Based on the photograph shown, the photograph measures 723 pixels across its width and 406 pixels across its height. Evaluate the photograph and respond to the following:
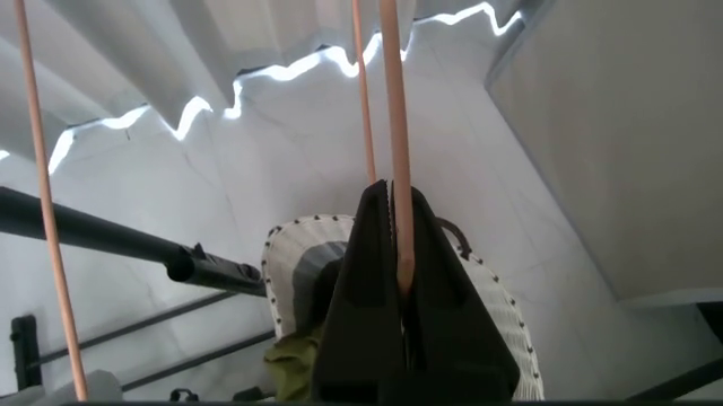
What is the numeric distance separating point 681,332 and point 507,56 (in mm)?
927

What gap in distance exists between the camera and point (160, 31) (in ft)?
2.736

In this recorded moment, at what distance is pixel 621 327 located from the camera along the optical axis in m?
1.008

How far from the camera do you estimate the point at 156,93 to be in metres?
0.988

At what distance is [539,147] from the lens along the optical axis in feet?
3.608

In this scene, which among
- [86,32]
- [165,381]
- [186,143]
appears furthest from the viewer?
[186,143]

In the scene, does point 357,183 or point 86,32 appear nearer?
point 86,32

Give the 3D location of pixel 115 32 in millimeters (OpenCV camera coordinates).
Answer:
(-536, -380, 801)

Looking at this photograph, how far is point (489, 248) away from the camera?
3.499ft

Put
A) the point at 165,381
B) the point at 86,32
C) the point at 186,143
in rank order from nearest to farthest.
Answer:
the point at 86,32 < the point at 165,381 < the point at 186,143

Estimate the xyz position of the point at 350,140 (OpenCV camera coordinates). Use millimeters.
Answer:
(-24, -197, 1147)

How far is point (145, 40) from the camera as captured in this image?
855mm

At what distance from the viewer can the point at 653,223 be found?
856 mm

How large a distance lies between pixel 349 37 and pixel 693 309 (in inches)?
50.10

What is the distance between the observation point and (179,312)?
1.010m

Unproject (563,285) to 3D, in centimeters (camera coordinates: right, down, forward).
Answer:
(58.3, 23.5, 103.7)

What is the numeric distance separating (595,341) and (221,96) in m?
1.272

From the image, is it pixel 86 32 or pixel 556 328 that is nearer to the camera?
pixel 86 32

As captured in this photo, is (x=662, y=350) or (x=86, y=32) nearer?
(x=86, y=32)

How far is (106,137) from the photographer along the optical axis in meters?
1.130

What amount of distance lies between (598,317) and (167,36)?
133.5 cm

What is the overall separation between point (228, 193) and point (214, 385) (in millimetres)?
532

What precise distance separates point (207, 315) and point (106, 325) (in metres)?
0.280
